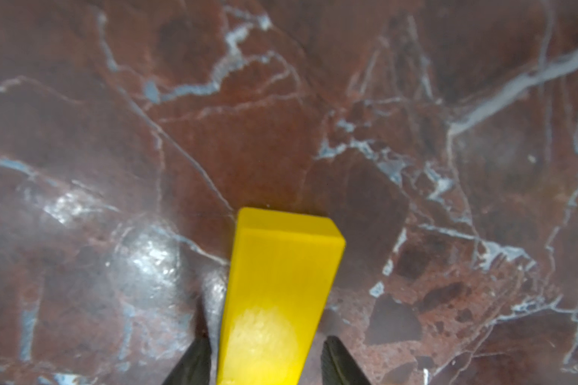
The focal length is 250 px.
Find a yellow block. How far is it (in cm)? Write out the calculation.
Pixel: (286, 248)
Edge pixels: (226, 297), (322, 311)
Size in pixels = √((322 − 226)² + (311 − 297)²) = 97 px
True size ≈ 2.8 cm
Depth = focal length × true size ÷ size in pixels = 250 × 2.8 ÷ 97 = 7.2 cm
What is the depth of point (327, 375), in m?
0.088
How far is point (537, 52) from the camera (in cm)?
6.8
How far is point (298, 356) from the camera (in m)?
0.081
